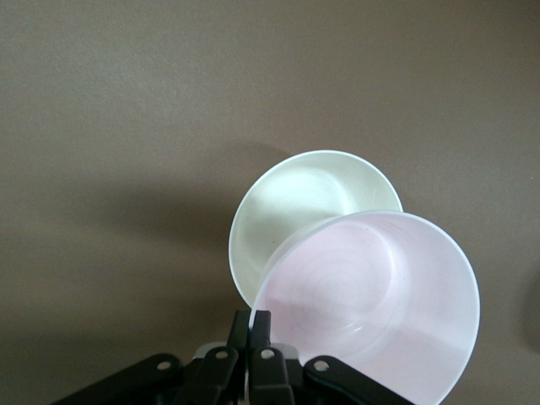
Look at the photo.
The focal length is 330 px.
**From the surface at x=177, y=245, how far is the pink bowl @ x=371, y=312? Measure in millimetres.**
about 136 millimetres

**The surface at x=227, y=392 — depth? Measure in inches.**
about 4.0 inches

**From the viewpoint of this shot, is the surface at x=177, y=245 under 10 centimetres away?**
no

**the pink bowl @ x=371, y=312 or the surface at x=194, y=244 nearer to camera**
the pink bowl @ x=371, y=312

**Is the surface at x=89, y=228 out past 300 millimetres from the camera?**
no

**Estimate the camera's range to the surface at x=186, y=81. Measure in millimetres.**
about 209 millimetres

